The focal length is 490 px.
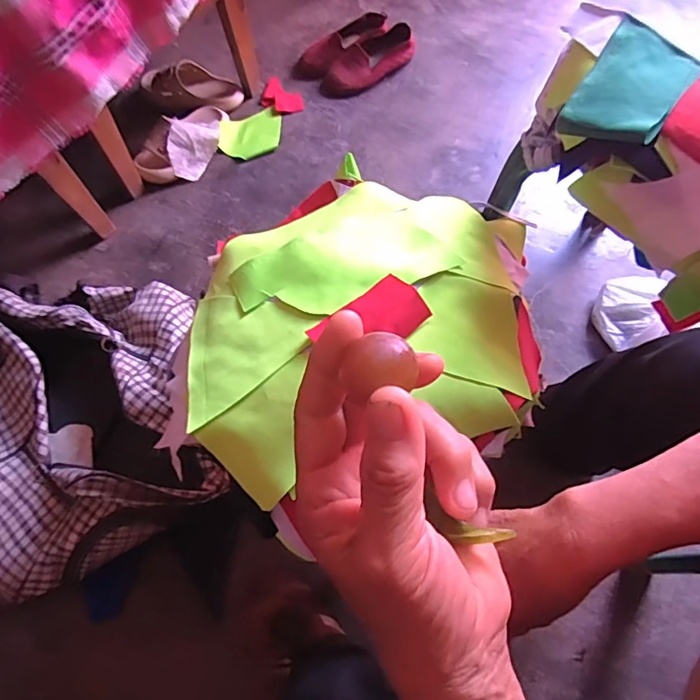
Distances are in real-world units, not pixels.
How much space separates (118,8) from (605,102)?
23.27 inches

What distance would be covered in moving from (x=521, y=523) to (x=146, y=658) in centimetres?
56.8

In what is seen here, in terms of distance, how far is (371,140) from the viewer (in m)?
1.015

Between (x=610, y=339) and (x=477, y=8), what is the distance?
933 mm

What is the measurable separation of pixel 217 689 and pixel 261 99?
42.29 inches

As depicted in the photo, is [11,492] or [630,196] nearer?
[630,196]

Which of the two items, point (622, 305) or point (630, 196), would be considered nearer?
point (630, 196)

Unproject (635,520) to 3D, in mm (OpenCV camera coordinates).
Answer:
(168, 100, 286)

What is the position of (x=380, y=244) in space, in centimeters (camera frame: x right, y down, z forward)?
(3.0, -10.2, 47.2)

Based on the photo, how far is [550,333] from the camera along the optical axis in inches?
32.77

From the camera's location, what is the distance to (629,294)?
2.621ft

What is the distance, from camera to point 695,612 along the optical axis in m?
0.637

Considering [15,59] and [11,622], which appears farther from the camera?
[11,622]

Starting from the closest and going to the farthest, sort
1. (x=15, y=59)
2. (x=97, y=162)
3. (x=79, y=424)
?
1. (x=15, y=59)
2. (x=79, y=424)
3. (x=97, y=162)

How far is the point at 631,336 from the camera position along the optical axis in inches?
30.46

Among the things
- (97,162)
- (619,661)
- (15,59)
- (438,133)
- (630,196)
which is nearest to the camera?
(630,196)

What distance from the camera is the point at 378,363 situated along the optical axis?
0.543 ft

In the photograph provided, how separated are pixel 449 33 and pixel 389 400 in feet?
4.197

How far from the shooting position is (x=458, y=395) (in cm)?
42.9

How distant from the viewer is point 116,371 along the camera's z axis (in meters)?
0.708

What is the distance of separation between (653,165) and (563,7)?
111.7 cm

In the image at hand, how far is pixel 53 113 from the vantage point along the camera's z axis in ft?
2.096

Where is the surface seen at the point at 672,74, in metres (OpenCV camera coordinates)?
(0.273, -0.234, 0.413)
